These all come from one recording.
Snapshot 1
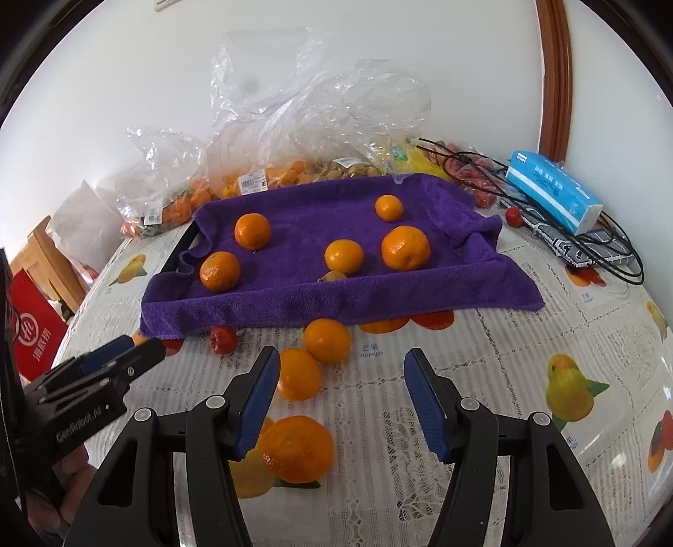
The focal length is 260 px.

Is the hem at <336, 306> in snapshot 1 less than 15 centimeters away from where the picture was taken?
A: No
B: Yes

A: No

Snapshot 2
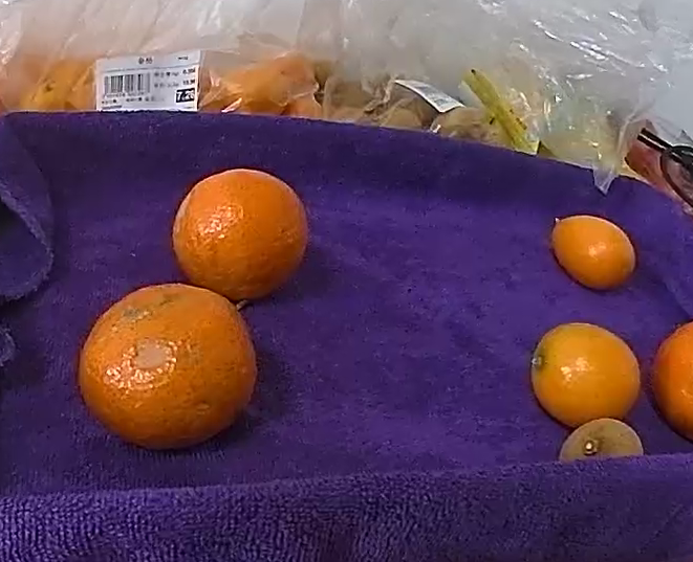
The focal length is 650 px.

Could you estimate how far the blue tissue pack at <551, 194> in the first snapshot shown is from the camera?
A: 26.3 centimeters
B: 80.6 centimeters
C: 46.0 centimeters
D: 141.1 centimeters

A: 26.3 centimeters

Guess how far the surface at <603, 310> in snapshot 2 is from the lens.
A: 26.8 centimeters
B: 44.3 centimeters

A: 26.8 centimeters

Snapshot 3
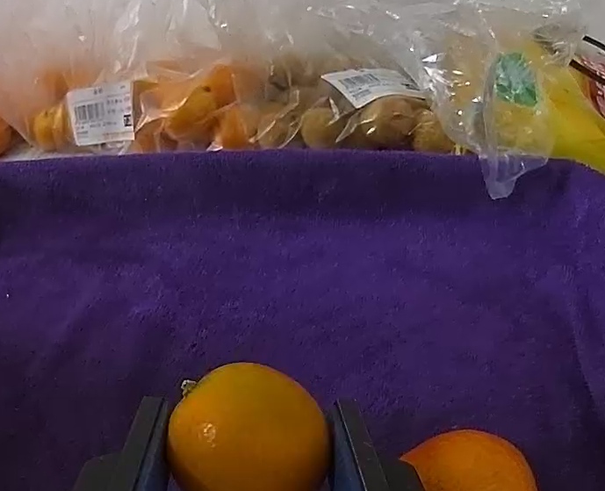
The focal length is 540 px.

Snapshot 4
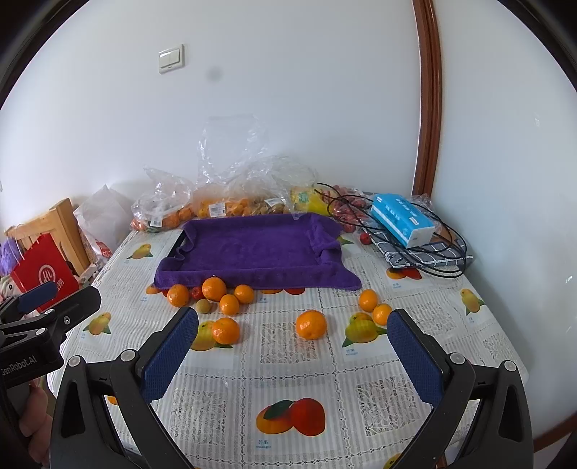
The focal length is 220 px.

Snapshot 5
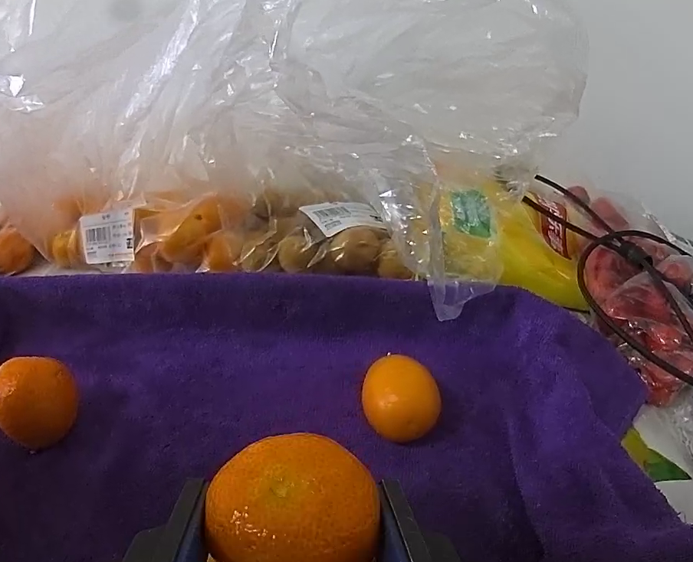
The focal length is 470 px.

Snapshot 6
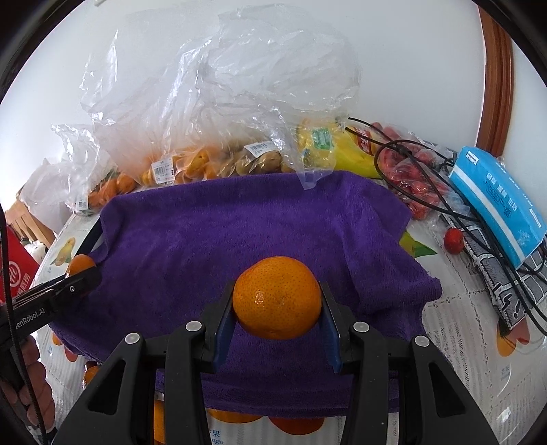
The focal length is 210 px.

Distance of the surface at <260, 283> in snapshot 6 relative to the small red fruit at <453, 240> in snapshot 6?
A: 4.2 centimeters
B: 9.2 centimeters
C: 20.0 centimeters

C: 20.0 centimeters

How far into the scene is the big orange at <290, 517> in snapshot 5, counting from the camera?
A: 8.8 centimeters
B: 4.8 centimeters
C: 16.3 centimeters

A: 8.8 centimeters

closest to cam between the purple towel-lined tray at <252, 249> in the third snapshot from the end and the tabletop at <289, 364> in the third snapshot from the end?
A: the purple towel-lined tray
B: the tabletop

B: the tabletop

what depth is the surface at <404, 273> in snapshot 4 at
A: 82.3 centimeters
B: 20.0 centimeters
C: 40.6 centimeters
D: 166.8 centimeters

C: 40.6 centimeters

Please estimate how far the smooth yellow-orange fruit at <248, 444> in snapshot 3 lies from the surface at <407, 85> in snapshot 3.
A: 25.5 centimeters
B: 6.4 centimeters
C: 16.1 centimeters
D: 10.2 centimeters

A: 25.5 centimeters

